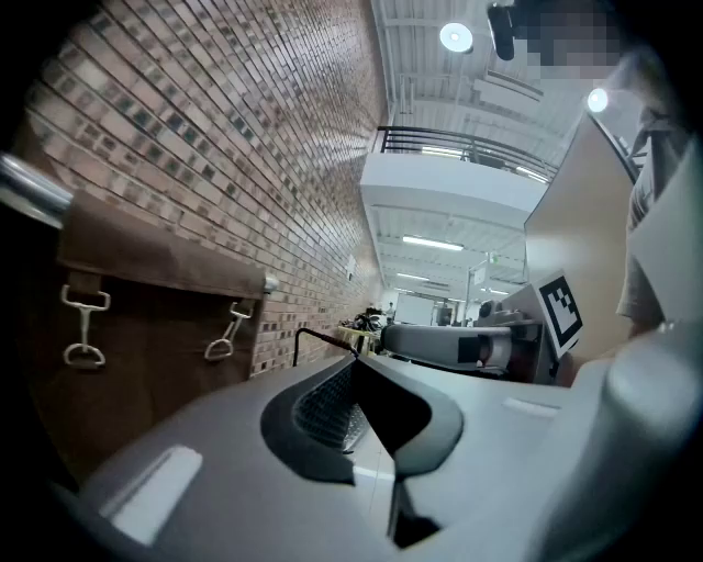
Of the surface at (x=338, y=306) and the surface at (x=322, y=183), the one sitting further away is the surface at (x=338, y=306).
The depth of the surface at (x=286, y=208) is 0.84 m.
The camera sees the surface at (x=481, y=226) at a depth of 2.15 m.
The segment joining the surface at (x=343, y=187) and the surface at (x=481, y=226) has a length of 2.22 m.
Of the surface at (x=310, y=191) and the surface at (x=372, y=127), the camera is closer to the surface at (x=310, y=191).
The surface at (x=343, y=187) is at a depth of 1.48 m.
